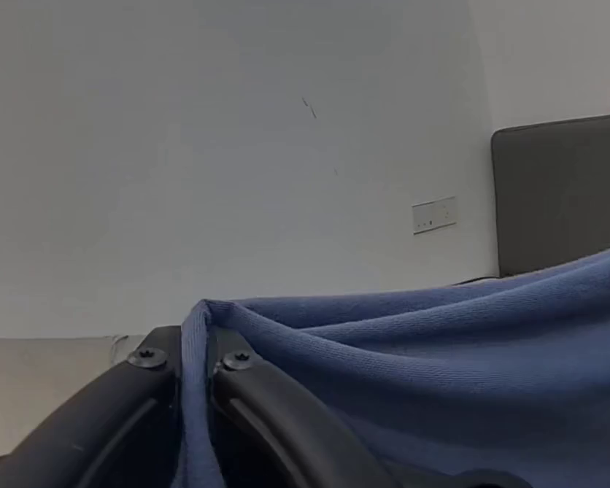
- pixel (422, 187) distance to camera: 53.0 in
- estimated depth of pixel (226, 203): 47.2 in
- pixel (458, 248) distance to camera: 56.0 in
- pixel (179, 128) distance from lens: 44.3 in
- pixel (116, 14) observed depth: 39.7 in
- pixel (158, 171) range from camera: 44.6 in
